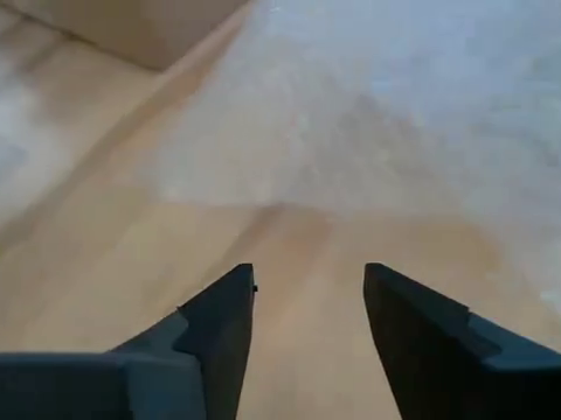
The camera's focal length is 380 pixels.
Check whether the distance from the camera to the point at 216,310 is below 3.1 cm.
No.

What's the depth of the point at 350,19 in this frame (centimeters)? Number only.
27.3

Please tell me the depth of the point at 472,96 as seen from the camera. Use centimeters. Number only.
22.9

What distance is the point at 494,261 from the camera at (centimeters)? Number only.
17.4

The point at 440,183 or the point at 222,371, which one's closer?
point at 222,371

